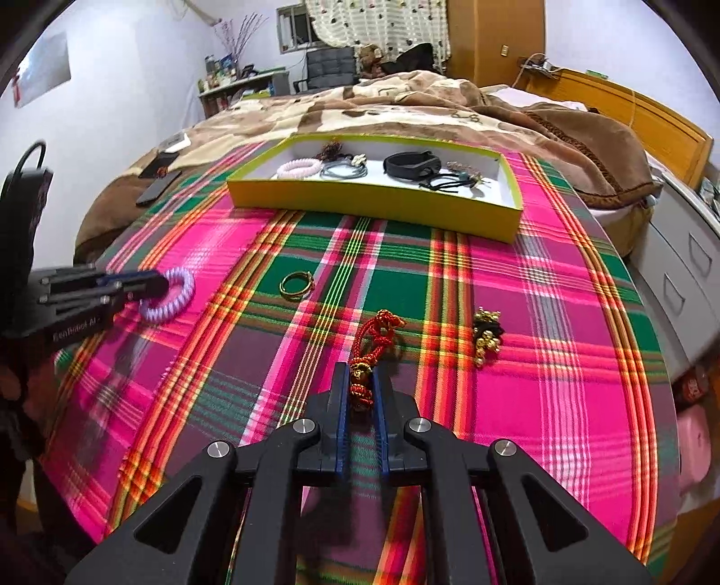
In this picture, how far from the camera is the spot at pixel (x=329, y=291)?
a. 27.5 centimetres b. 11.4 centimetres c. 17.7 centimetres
c
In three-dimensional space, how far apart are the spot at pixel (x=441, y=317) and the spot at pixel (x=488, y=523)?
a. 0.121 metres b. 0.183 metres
a
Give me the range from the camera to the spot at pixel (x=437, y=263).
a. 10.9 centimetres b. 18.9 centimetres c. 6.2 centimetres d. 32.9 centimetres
b
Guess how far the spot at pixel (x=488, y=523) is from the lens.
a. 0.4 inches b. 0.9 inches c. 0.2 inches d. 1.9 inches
d
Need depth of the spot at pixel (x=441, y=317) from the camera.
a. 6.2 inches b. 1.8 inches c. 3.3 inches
a
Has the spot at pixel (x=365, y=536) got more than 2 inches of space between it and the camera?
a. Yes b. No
a
